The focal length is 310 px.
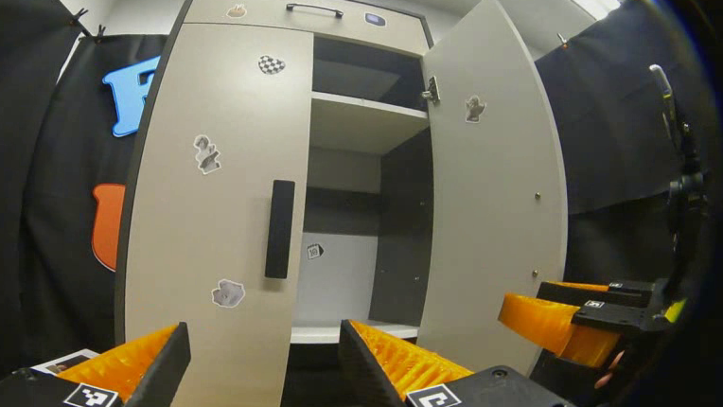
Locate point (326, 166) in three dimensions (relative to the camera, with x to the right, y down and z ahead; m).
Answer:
(-0.084, -0.102, 0.723)

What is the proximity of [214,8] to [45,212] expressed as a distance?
2.561 ft

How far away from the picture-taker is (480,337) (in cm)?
34.6

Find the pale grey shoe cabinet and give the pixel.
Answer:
(276, 10)

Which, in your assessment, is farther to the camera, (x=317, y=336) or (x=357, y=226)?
(x=357, y=226)

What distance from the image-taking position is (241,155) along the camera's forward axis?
378 mm

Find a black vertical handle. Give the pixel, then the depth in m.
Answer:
(280, 229), 0.356 m

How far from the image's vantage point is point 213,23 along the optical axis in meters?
0.390

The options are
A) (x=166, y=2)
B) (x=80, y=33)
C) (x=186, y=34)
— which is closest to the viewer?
(x=186, y=34)

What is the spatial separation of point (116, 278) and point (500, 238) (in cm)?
49.9

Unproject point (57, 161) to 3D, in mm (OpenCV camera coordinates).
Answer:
(-860, -139, 533)

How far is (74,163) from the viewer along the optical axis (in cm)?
57.5

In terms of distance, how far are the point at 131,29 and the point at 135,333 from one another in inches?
70.16

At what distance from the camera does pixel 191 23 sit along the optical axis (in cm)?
37.6

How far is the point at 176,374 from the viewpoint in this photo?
0.316 ft

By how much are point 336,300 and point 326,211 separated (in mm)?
254

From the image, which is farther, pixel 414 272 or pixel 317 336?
pixel 414 272

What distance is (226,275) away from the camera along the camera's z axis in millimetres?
351

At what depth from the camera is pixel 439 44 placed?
468 mm
